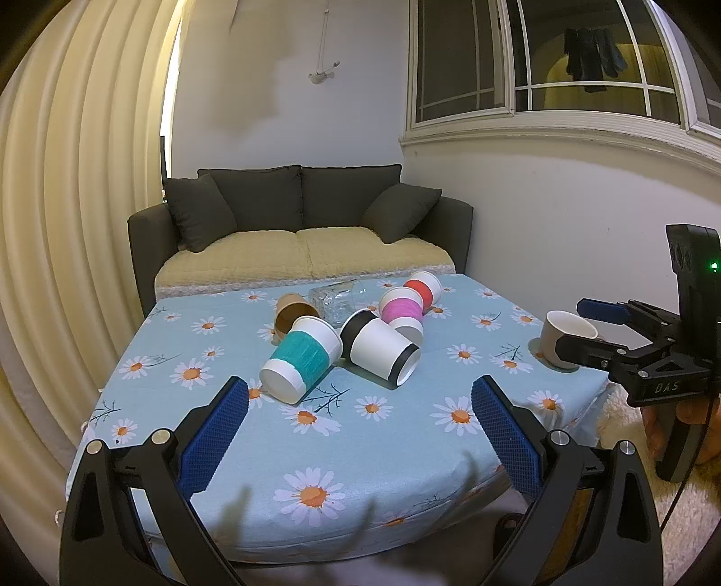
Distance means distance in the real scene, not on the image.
How far do you reckon point (431, 240) is from point (523, 238)?
~432mm.

Camera-to-point (431, 240) range?
~1176mm.

Does point (307, 199) sit beyond the 3000mm mark from the camera?
No.

How far does the camera sit from point (441, 118)?
~1107mm.

Which is more close to camera, point (293, 186) or point (523, 238)?
Point (523, 238).

Calculate the distance from point (307, 199) to point (266, 187).
~226mm.

So how far away from us is point (266, 187) in this picture?
~1208mm.

